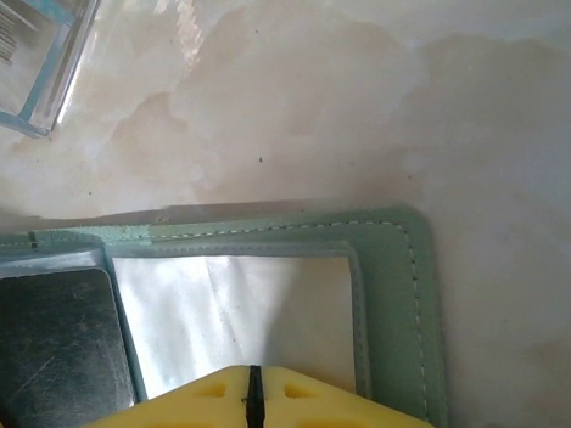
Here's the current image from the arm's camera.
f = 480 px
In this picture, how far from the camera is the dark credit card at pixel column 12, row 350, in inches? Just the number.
4.5
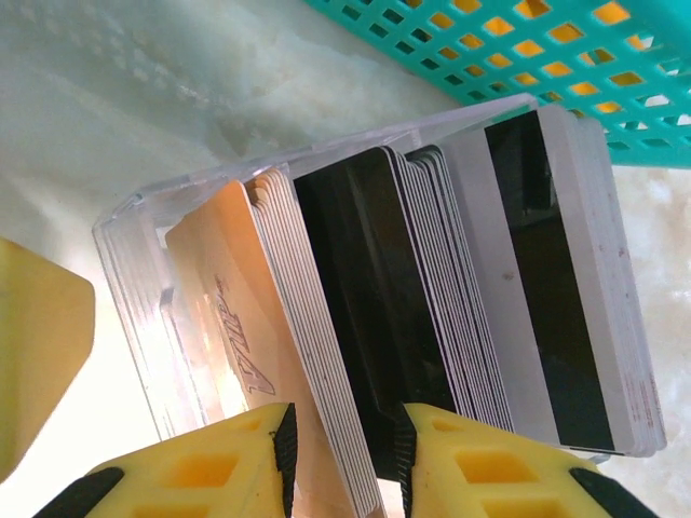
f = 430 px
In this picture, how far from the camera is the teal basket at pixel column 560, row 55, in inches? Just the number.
4.3
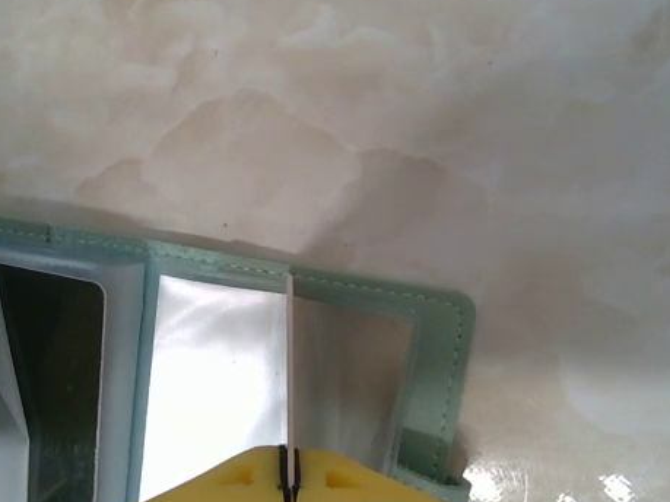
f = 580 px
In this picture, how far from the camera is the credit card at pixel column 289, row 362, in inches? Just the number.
5.2
